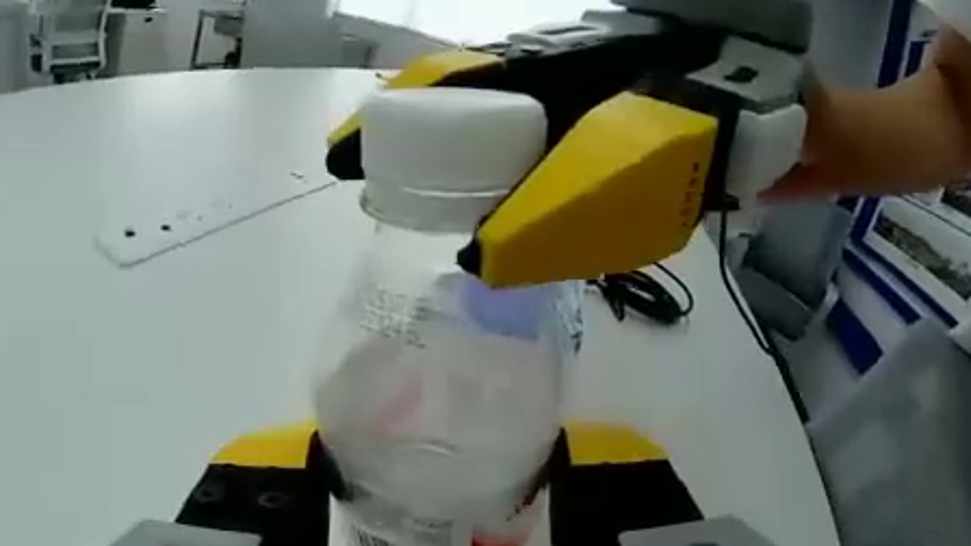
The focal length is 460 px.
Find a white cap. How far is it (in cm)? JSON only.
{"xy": [443, 150], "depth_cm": 7.1}
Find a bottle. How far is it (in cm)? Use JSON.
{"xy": [443, 380], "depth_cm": 7.7}
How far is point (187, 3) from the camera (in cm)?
307.8
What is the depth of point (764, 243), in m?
1.801
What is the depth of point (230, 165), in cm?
49.5
